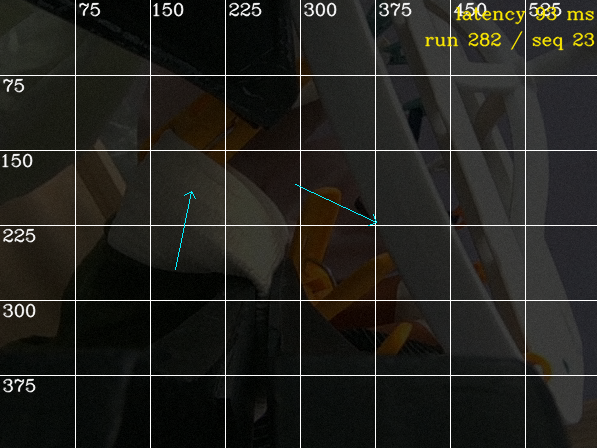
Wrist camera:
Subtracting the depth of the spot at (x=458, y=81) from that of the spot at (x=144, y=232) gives -10.8 cm.
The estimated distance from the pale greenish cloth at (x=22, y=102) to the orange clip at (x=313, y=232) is 12.5 cm.
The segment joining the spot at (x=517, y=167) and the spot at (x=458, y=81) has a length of 6.1 cm.
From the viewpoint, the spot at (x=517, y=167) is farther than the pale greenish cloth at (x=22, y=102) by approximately 8.8 cm.
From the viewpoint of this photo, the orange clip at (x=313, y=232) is 15.6 cm away.
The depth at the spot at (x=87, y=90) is 19.0 cm.
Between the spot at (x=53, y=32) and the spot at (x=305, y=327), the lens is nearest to the spot at (x=305, y=327).
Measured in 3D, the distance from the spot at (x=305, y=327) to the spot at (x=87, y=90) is 15.3 cm.
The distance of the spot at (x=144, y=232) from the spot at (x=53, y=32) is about 9.2 cm.
